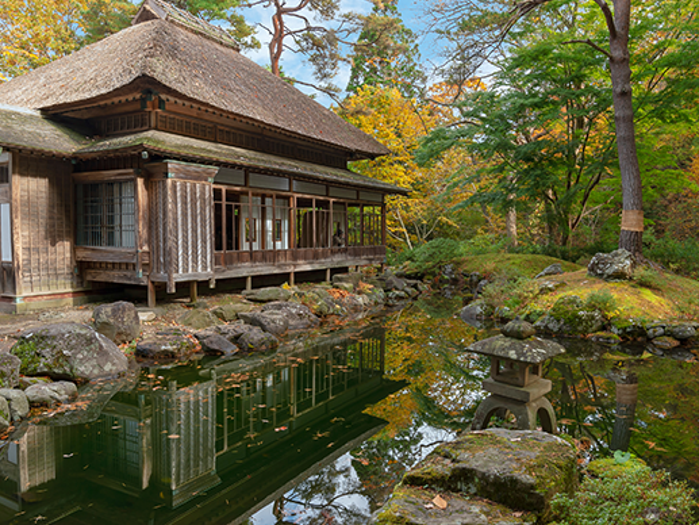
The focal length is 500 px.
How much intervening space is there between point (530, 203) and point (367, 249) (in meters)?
7.53

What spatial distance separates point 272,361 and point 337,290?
267 inches

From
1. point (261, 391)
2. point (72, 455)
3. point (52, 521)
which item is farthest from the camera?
point (261, 391)

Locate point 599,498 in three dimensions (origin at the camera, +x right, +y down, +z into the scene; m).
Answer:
(1.72, 1.62, 3.37)

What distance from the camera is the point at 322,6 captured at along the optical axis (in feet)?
84.1

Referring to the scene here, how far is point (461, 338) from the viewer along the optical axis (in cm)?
1128

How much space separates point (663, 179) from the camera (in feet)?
53.3

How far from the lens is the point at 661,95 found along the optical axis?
47.4 ft

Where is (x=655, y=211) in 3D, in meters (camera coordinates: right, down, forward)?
(13.86, -2.30, 22.10)

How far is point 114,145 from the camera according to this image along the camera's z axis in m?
11.4

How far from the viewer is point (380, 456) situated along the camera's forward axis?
5.60 meters

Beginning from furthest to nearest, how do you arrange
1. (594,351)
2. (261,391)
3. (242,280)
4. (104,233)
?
(242,280)
(104,233)
(594,351)
(261,391)

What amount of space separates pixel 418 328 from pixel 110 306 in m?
7.14

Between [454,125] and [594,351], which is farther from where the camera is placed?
[454,125]

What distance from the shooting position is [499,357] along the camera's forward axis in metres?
5.39

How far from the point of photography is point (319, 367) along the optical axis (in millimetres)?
9234

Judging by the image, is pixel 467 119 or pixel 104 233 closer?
pixel 104 233

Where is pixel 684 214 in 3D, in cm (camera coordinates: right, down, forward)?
(1461, -209, 2120)

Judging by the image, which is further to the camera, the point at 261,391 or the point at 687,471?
the point at 261,391

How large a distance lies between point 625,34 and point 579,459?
12584 millimetres

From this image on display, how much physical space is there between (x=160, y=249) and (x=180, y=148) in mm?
2428

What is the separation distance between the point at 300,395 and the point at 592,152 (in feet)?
52.6

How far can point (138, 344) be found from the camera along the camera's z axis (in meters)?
9.25
